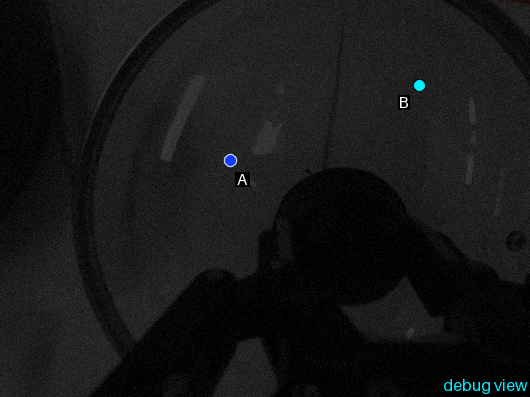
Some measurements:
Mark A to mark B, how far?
12.3 cm

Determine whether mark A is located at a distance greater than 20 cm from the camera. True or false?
True

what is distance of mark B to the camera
24.2 cm

